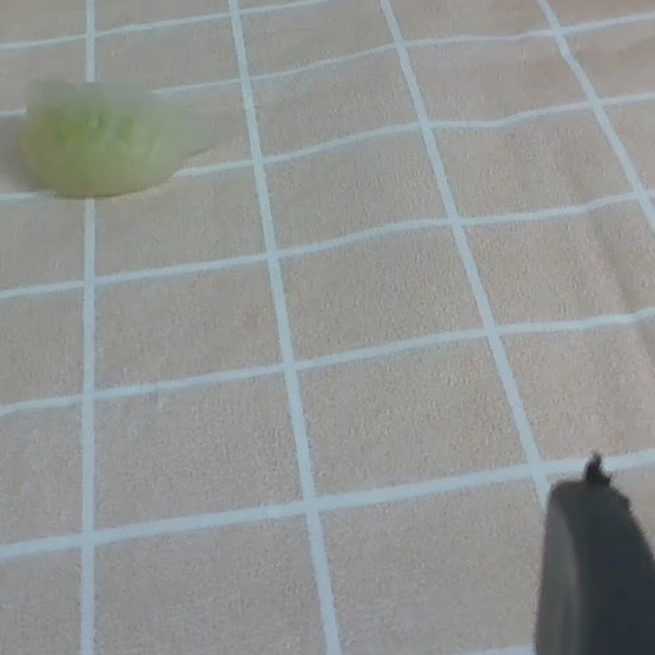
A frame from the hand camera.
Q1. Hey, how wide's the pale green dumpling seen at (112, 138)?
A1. Roughly 30mm

